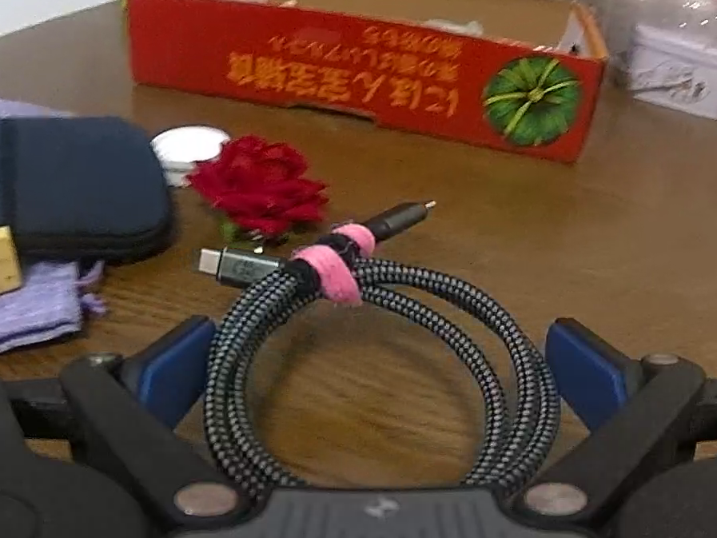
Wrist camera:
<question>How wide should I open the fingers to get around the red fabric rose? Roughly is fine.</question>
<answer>5 cm</answer>
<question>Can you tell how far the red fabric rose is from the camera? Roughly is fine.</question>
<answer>24 cm</answer>
